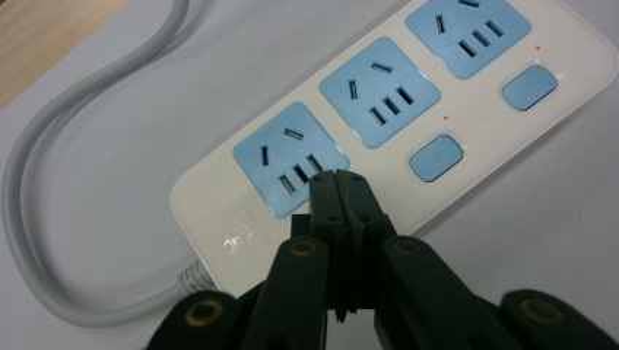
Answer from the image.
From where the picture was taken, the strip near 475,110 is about 0.115 m away.
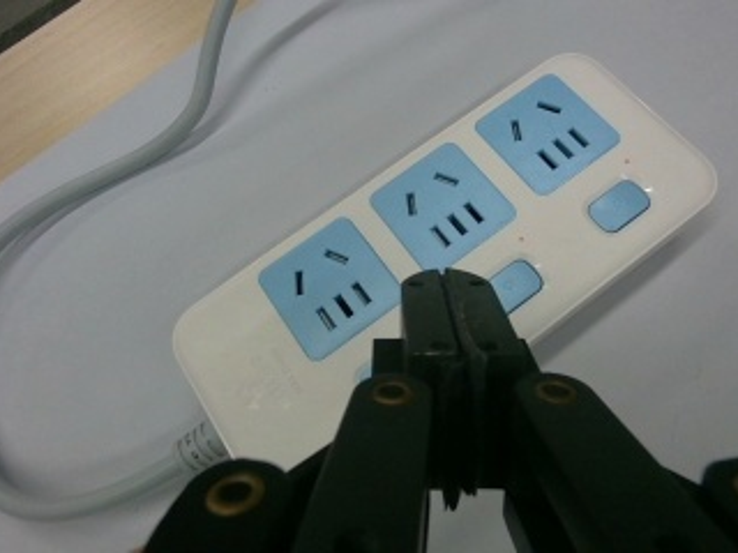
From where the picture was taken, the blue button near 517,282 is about 0.144 m away.
